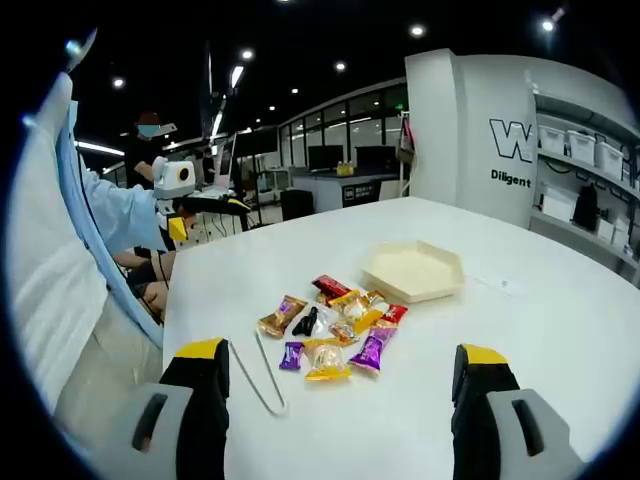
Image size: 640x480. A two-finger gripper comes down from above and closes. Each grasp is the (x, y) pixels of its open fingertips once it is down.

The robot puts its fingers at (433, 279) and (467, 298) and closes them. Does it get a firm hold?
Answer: Yes

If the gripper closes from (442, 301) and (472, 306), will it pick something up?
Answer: No

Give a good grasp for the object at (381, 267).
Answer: [[434, 276], [469, 283]]

